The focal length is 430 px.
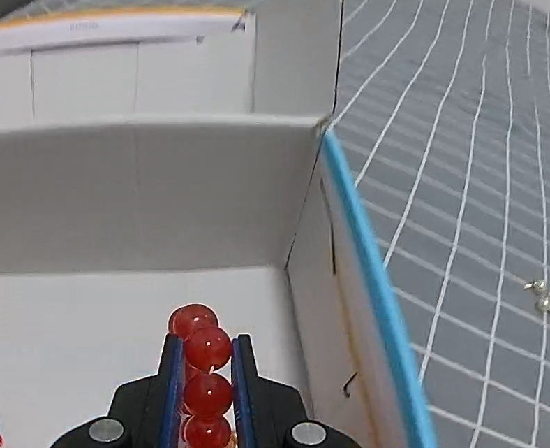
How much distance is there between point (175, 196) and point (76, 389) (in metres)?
0.126

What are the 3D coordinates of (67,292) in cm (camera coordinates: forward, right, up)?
(25.4, -13.4, -4.4)

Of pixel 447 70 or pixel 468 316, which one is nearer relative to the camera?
pixel 468 316

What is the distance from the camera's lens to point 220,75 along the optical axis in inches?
15.99

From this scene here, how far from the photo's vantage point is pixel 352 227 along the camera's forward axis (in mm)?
175

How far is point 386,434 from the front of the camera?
0.137 metres

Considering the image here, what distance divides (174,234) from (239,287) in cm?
5.8

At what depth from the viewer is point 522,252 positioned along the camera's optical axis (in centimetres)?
35.4

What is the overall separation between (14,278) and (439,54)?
672 mm

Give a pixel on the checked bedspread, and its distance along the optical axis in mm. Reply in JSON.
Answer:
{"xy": [514, 137], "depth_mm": 502}

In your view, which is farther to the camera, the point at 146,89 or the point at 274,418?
the point at 146,89

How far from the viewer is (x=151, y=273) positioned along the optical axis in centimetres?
27.4

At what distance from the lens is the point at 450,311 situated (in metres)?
0.294

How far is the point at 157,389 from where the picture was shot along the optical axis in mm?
86

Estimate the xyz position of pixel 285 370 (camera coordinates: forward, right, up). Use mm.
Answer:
(246, 8, -86)

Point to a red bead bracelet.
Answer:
(206, 396)

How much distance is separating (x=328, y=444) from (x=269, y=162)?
0.541 ft

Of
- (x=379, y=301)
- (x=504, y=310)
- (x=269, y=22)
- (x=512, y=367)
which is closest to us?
(x=379, y=301)

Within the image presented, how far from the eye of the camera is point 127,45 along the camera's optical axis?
1.243ft
